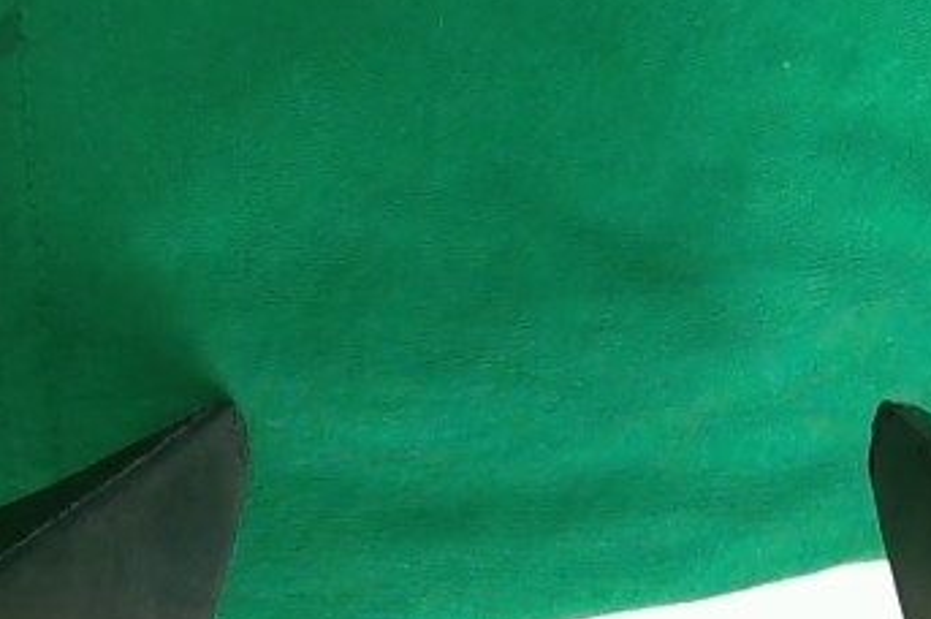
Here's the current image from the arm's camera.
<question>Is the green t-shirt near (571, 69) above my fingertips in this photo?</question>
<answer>Yes.</answer>
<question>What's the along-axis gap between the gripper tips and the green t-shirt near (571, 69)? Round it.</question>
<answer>The green t-shirt is 4 centimetres ahead.</answer>
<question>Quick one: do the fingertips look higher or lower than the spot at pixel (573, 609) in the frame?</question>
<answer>The fingertips are higher in the frame.</answer>
